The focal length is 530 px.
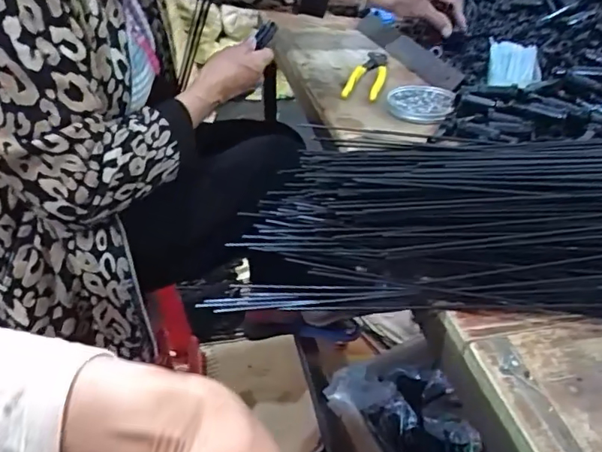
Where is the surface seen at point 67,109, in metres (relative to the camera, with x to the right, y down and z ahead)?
(-0.227, -0.113, 0.514)

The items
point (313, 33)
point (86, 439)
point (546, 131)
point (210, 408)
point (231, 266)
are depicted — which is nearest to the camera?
point (210, 408)

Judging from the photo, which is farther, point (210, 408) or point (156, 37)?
point (156, 37)

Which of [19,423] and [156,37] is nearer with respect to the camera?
[19,423]

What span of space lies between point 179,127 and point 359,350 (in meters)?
0.836

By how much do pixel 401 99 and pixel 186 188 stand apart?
0.301 meters

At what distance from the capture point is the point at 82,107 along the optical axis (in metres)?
0.526

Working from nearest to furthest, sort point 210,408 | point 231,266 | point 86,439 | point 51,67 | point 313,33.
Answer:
point 210,408
point 86,439
point 51,67
point 231,266
point 313,33

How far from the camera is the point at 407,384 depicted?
3.263 ft

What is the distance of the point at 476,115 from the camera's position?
2.037 feet

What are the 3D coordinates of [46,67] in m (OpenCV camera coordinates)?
(-0.235, -0.147, 0.488)

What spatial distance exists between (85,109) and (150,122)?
81mm

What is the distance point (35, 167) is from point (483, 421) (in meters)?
0.777

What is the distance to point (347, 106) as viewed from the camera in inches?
26.26

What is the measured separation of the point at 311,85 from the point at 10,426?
580 mm

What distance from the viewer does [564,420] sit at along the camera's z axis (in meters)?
0.316

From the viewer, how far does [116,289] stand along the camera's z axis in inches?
24.56

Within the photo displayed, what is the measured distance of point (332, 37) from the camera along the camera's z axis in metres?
0.911

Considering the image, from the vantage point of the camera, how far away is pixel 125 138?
22.16 inches

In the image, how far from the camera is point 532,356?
13.99 inches

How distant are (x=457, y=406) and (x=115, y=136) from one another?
724 mm

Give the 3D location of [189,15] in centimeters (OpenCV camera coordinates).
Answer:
(-43.8, -82.8, 207.2)
